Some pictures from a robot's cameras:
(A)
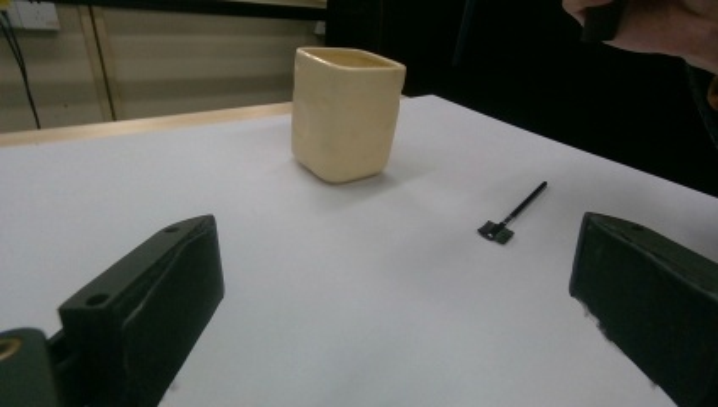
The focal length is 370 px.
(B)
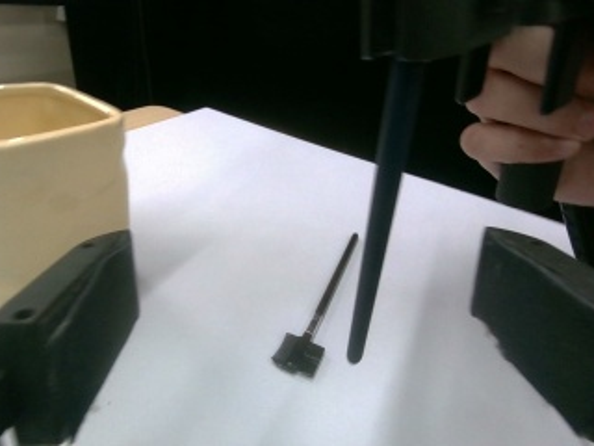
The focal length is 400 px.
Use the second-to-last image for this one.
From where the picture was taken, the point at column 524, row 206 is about 367 mm away.
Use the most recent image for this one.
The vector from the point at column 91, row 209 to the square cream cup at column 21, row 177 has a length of 44 mm.
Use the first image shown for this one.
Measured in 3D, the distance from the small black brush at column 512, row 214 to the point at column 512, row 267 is 78 mm.
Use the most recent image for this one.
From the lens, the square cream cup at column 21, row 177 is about 172 mm away.
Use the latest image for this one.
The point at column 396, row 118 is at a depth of 98 mm.
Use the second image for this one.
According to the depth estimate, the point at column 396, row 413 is 220 mm from the camera.
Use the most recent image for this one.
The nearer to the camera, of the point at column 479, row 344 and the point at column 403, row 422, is the point at column 403, row 422.
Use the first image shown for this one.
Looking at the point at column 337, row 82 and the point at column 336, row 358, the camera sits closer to the point at column 336, row 358.
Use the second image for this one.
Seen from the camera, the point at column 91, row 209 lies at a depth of 211 mm.
